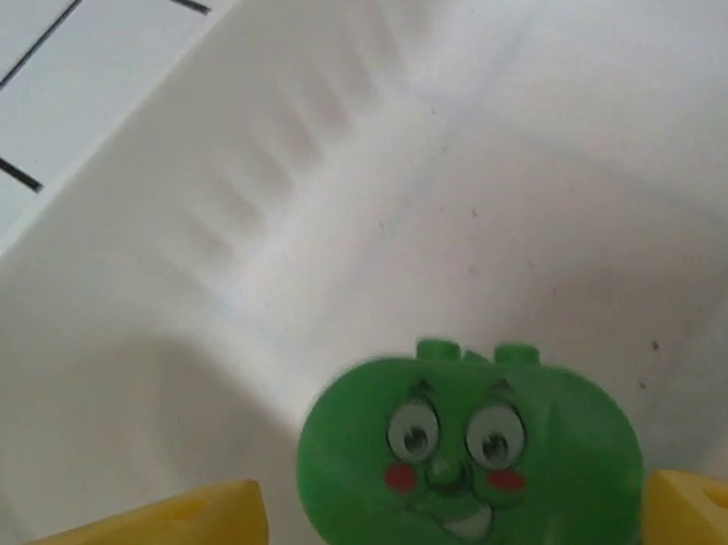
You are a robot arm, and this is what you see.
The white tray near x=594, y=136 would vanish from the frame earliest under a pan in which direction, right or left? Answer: left
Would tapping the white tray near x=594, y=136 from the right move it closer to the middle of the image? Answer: yes
